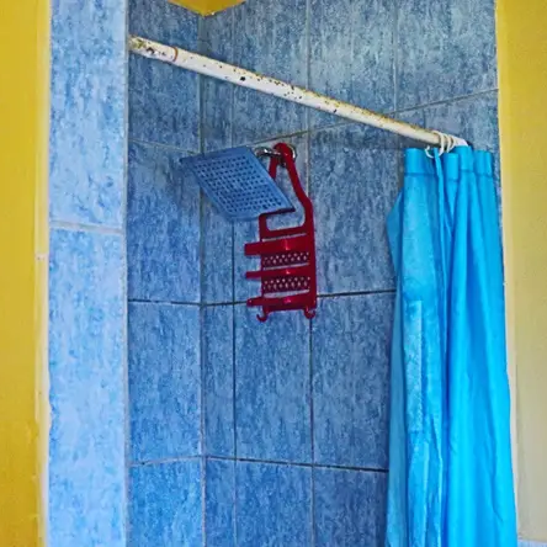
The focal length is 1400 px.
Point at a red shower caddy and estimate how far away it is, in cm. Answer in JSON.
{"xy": [286, 251], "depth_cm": 261.7}
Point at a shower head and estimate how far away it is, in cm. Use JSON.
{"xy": [238, 184], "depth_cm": 259.8}
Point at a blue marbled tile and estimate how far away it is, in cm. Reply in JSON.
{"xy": [86, 407], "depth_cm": 153.4}
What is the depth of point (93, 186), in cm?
154.9
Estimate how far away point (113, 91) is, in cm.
156.9
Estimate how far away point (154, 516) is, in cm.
265.8
